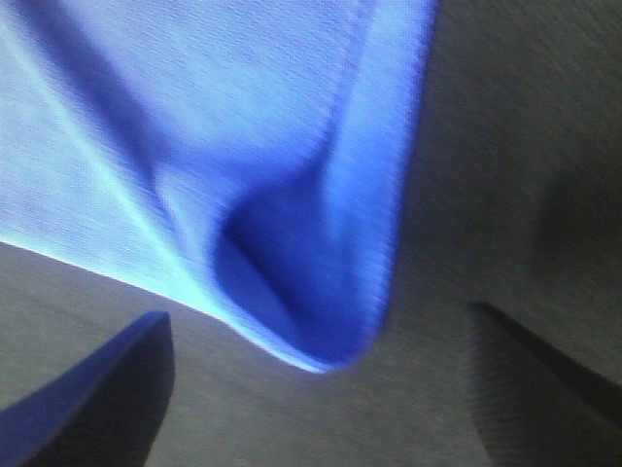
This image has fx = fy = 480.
A string stretched from the spot at pixel 318,210 to the spot at pixel 109,102 would measure 11 cm.
Of the spot at pixel 325,393 and the spot at pixel 12,134, the more remote from the camera is the spot at pixel 12,134.
Ranking the spot at pixel 224,333 and the spot at pixel 318,210 by depth, the farther comes out as the spot at pixel 224,333.
